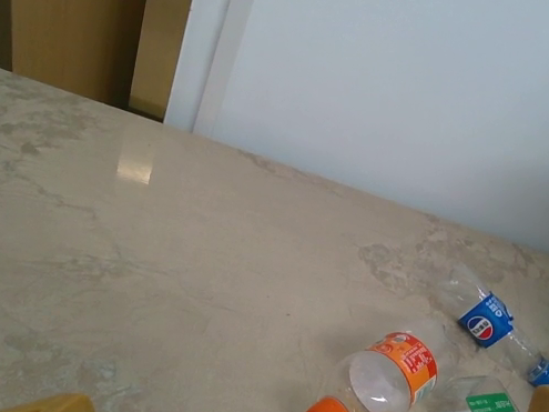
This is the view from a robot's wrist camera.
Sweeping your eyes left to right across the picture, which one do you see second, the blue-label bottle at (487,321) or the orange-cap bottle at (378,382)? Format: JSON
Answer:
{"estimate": "the blue-label bottle"}
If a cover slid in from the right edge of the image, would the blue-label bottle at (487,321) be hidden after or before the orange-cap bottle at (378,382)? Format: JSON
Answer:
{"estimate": "before"}
